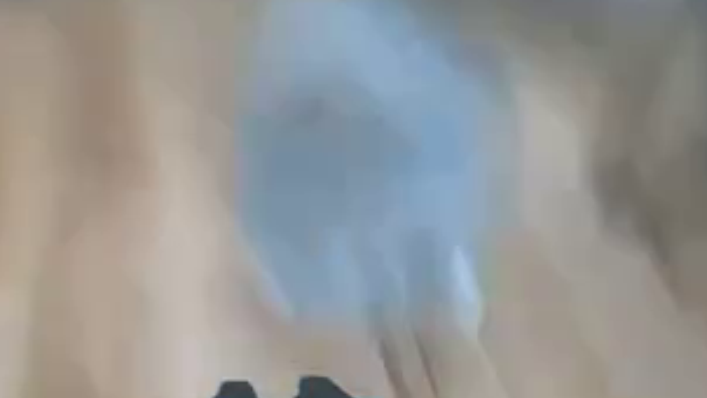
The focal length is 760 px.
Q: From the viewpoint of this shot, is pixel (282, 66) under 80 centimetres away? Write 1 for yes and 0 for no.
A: 1
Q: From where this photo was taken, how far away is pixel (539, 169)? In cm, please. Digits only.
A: 40.7
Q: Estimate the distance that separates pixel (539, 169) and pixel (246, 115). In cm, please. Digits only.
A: 16.3
